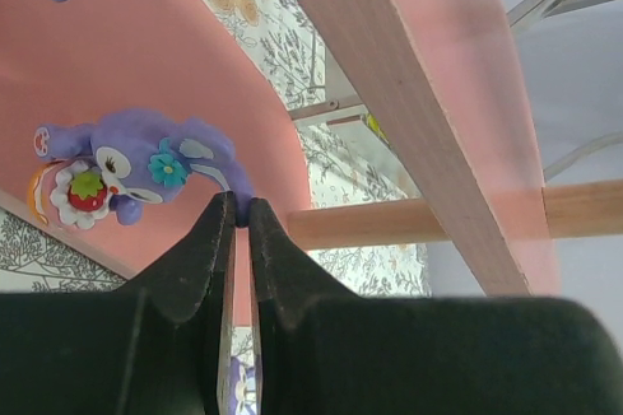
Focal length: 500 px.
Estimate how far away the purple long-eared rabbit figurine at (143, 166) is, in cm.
17.9
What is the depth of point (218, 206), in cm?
13.3
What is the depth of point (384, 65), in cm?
9.6
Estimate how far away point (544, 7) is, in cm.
32.3
